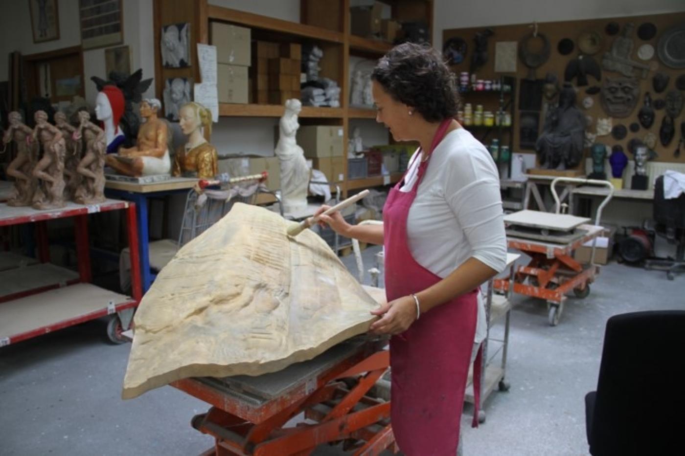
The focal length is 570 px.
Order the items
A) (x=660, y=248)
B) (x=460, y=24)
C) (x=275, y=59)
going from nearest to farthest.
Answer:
(x=275, y=59) < (x=660, y=248) < (x=460, y=24)

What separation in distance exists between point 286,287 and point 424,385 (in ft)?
1.55

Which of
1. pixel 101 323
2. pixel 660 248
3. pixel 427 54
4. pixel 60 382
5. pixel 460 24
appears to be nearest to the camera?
pixel 427 54

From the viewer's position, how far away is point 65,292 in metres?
3.72

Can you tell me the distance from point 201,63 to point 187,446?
9.06 feet

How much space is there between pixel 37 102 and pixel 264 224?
12.7 feet

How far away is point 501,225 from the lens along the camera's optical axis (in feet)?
4.74

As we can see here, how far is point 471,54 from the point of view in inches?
286

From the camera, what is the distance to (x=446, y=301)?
146cm

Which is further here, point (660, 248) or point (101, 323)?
point (660, 248)

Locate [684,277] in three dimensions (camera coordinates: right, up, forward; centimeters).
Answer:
(318, -46, 530)

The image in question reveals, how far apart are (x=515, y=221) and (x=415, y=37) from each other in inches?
143

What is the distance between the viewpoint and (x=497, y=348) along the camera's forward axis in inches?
142

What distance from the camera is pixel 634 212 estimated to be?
6383mm

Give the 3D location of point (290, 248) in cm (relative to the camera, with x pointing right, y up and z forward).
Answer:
(-17, -7, 186)

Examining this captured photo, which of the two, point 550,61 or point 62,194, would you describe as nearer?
point 62,194

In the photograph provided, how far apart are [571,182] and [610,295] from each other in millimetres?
1645

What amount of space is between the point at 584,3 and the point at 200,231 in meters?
5.31

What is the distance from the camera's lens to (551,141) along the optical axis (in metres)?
6.43

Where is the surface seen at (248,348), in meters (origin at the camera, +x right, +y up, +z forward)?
(-0.21, -0.27, 1.28)

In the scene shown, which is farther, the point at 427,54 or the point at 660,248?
the point at 660,248

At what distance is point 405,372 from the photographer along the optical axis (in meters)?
1.63

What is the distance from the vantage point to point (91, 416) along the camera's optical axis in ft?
9.04
